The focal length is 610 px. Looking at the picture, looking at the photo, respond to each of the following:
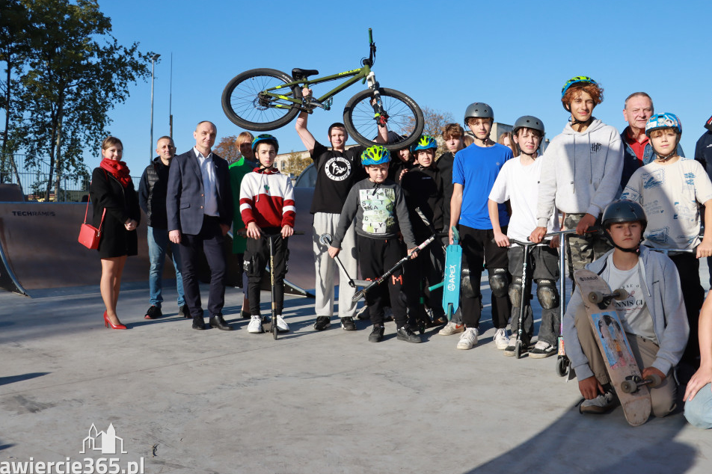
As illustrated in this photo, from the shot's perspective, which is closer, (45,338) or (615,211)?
(615,211)

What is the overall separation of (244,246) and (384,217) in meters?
2.37

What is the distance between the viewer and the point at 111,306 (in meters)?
6.17

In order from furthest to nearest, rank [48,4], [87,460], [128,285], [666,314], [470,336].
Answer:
[48,4] > [128,285] > [470,336] > [666,314] > [87,460]

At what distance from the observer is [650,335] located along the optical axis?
3.57 metres

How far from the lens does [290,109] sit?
697cm

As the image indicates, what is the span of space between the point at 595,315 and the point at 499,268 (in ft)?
6.08

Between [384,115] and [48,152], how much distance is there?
1973cm

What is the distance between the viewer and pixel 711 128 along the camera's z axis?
4748 millimetres

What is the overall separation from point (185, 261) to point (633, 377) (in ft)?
14.5

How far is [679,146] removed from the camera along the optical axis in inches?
178

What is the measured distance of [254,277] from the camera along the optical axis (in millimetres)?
6020

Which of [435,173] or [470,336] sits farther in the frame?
[435,173]

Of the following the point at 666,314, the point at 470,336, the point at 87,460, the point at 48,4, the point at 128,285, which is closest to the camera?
the point at 87,460

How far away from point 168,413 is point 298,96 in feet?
14.4

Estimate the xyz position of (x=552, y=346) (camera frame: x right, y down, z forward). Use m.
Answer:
(1.58, 0.88, 4.90)

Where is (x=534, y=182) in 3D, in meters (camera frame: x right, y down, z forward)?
(1.46, -0.44, 4.97)

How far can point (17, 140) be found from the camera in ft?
72.5

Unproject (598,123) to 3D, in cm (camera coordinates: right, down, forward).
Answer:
(178, -83, 445)

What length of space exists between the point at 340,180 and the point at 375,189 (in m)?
0.60

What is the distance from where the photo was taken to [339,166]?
622 cm

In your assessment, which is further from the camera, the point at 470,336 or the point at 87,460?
the point at 470,336

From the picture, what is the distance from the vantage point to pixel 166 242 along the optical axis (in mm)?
7393
